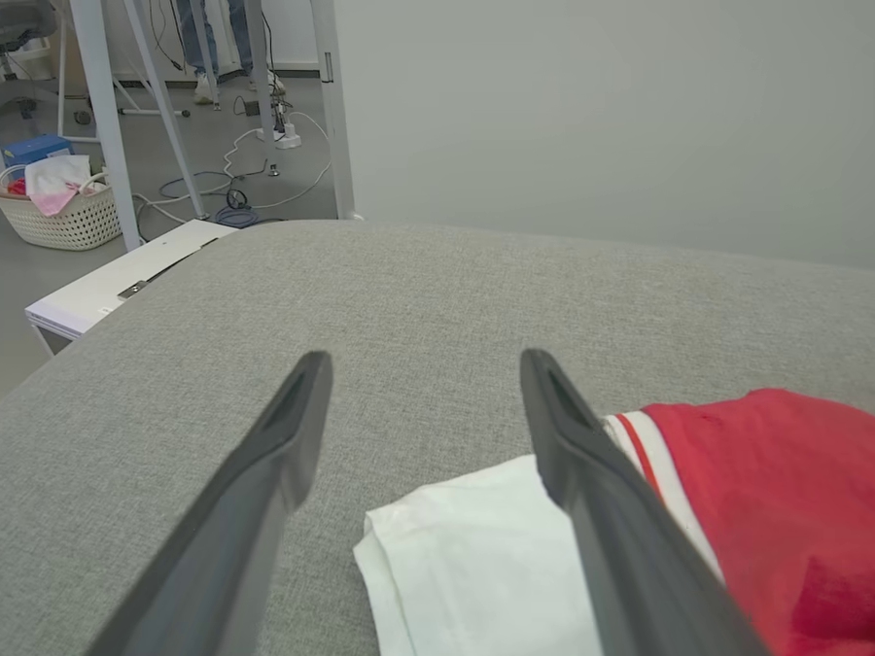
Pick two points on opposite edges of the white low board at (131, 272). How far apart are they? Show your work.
Physical size ≈ 33.7 cm
Endpoints: (38, 332), (211, 222)
Size in the image = √((211 − 38)² + (332 − 222)²) = 205 px
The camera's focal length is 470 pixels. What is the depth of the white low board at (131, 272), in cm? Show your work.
Depth = focal length × physical size / size in the image = 470 × 33.7 / 205 = 77.3 cm
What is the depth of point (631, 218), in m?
0.60
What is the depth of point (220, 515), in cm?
6.5
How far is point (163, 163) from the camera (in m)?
1.74
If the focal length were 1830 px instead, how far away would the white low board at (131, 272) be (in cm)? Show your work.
Depth = focal length × physical size / size in the image = 1830 × 33.7 / 205 = 300.8 cm
